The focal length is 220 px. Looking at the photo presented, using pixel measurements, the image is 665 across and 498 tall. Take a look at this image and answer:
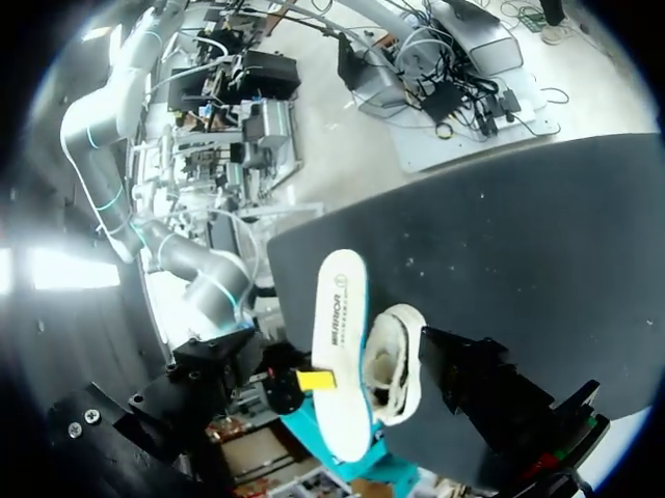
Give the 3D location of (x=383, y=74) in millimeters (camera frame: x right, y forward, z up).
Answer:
(187, 668, 754)

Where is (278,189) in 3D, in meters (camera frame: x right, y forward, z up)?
(-0.624, 2.161, 0.687)

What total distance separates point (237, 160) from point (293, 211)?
116.7 centimetres

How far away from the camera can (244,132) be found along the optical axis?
1570 mm

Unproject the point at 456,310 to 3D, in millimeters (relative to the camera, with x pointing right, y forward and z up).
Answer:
(159, 260, -75)

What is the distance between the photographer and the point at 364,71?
714 millimetres

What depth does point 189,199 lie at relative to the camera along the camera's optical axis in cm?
388.0

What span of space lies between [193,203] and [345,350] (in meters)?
5.07

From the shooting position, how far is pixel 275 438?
8.475 feet

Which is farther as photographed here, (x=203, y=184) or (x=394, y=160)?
(x=203, y=184)

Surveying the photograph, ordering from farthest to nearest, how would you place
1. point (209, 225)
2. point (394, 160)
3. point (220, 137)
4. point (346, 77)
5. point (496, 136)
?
point (209, 225), point (220, 137), point (394, 160), point (346, 77), point (496, 136)

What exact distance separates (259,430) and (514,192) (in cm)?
442.3

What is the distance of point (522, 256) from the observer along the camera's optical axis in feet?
0.60

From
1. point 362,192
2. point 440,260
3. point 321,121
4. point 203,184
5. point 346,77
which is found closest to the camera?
point 440,260

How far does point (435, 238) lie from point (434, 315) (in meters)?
0.11

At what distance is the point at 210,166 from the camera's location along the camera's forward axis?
3.21 m

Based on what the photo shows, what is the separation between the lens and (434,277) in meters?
0.28

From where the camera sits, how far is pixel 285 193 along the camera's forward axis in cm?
208.1

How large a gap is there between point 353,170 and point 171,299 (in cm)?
477.8

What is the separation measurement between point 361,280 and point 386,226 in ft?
0.54

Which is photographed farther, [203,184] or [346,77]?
[203,184]

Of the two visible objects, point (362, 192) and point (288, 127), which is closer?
point (362, 192)

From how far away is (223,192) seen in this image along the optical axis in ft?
10.71
